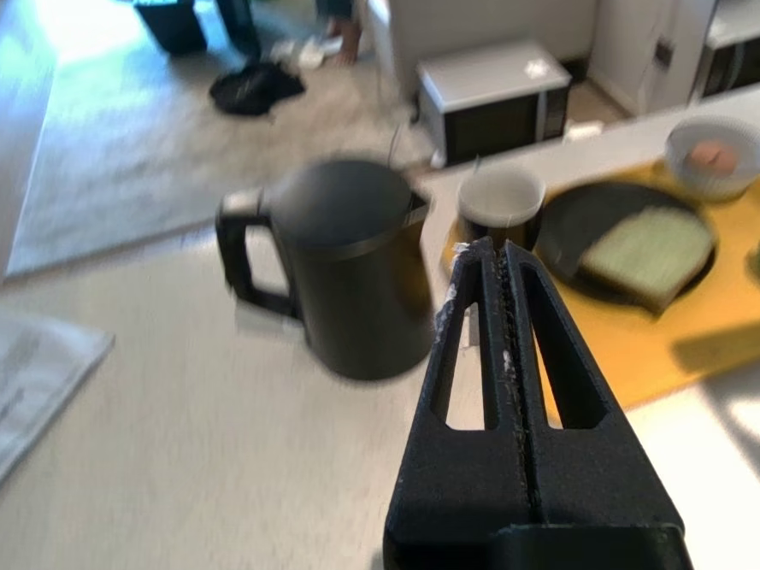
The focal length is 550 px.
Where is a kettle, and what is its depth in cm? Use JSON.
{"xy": [344, 210], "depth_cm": 43.9}
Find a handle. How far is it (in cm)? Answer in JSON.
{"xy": [242, 213], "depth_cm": 44.7}
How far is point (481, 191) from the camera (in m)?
0.617
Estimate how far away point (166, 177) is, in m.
2.197
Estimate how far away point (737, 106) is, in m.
0.824
